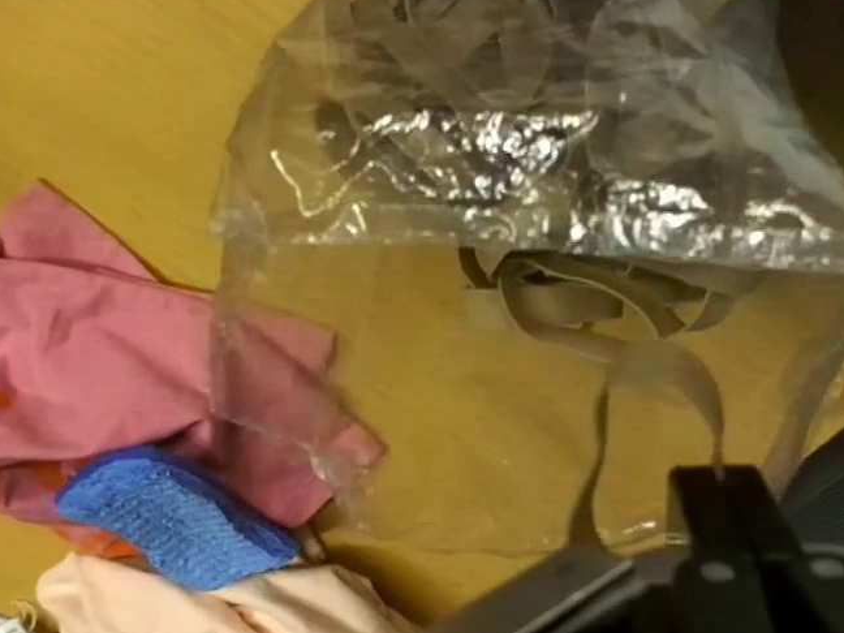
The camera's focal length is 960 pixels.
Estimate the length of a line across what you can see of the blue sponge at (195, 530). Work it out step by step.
Physical size ≈ 11.0 cm
Edges: (86, 466), (264, 571)
Size in the image = √((264 - 86)² + (571 - 466)²) = 207 px
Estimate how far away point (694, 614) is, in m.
0.11
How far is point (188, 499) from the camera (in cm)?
46.1
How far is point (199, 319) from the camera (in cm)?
47.5
